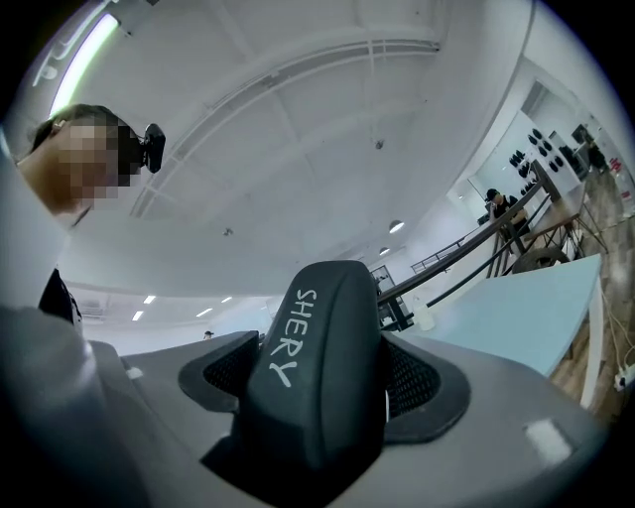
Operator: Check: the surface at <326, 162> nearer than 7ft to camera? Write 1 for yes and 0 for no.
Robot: 0
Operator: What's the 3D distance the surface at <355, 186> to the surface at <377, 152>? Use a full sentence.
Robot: Measured point to point, the surface at <355, 186> and the surface at <377, 152> are 3ft apart.
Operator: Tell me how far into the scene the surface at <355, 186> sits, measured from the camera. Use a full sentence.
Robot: The camera's distance to the surface at <355, 186> comes out to 12ft.
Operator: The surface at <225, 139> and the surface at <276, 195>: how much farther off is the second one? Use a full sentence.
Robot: The depth gap between the surface at <225, 139> and the farther surface at <276, 195> is 5ft.
